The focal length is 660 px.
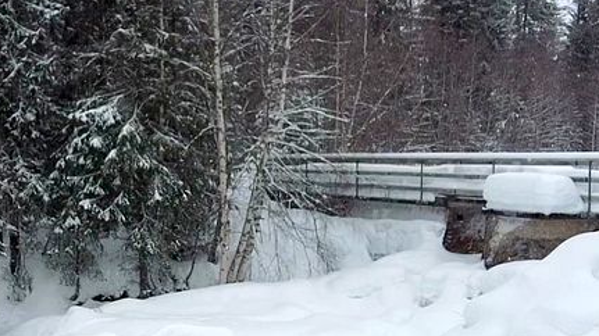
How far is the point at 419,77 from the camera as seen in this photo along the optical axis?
27.9 metres

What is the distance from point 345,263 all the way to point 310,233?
1.07 meters

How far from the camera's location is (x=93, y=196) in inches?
565

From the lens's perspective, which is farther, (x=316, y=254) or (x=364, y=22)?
(x=364, y=22)

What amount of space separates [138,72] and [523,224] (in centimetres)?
829

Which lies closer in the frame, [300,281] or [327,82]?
[300,281]

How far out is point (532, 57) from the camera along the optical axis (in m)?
33.4

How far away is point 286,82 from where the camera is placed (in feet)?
42.9

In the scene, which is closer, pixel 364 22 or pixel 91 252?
pixel 91 252

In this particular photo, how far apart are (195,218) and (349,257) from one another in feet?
12.0

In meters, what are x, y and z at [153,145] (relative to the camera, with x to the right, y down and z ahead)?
(-3.26, -0.50, 14.31)

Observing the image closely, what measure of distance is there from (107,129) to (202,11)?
340 centimetres

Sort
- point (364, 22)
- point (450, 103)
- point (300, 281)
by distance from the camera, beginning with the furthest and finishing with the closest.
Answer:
point (450, 103) → point (364, 22) → point (300, 281)

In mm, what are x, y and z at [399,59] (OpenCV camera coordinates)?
(3368, -3741, 23810)

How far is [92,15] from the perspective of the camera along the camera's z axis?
50.8 feet

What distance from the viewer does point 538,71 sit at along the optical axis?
32.5 metres

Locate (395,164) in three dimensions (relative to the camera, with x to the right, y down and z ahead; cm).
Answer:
(224, -5, 1621)

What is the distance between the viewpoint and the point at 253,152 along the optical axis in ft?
42.3

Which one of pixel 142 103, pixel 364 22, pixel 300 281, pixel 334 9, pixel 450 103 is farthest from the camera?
pixel 450 103

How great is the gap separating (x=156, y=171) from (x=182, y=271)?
3.58 meters

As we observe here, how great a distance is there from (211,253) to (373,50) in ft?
30.9

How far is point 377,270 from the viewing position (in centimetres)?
1136

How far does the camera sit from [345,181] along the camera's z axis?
1698 centimetres
